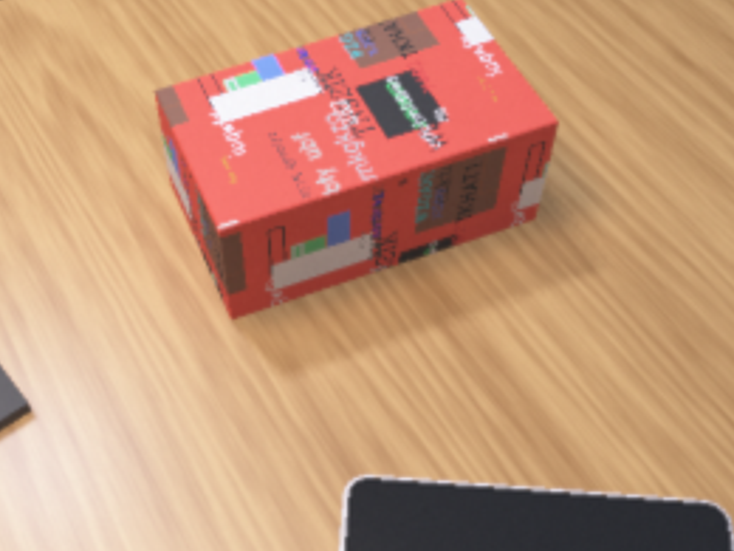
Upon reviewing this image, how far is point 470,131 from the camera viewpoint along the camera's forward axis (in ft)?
1.575

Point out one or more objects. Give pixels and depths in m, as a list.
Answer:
- box (354, 153): 0.470 m

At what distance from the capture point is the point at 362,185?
1.509 ft

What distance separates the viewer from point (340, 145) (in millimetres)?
474

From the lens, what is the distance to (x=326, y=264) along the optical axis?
49.0 cm

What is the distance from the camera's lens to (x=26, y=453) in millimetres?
443
